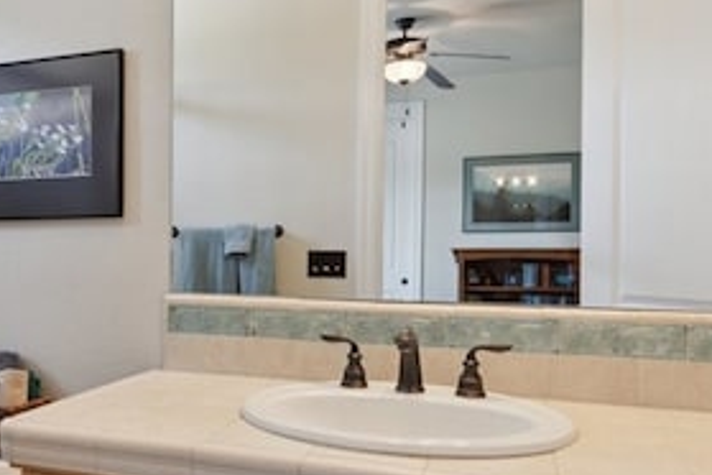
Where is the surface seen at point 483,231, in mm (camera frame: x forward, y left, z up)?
(1495, -232, 15)

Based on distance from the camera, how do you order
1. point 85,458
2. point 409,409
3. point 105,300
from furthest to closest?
point 105,300
point 409,409
point 85,458

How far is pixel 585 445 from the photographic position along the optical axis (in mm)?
1134

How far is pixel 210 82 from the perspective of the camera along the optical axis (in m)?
1.58

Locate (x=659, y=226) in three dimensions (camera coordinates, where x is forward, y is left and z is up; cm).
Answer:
(145, -52, 2)

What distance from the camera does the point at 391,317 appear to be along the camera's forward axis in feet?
4.95

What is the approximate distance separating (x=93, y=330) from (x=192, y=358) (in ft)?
0.86

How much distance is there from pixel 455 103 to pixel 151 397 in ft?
2.68

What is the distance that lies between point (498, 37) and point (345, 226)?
18.6 inches

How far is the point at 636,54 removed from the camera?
1.45m

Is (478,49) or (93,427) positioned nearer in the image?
(93,427)

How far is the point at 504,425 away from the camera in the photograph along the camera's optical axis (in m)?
1.28

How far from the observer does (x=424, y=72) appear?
152 cm

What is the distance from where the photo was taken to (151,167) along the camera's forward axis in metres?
1.61

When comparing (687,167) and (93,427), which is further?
(687,167)

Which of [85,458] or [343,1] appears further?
[343,1]

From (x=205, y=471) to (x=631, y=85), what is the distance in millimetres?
1023

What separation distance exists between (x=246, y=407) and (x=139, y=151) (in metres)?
0.70

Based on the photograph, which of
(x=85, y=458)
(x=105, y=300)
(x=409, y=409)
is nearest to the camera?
(x=85, y=458)

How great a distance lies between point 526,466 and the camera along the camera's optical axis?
1006 mm

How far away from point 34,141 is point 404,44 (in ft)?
2.91

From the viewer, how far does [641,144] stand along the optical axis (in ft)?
4.77

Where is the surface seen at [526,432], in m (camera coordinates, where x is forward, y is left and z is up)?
(1.15, -0.24, -0.28)
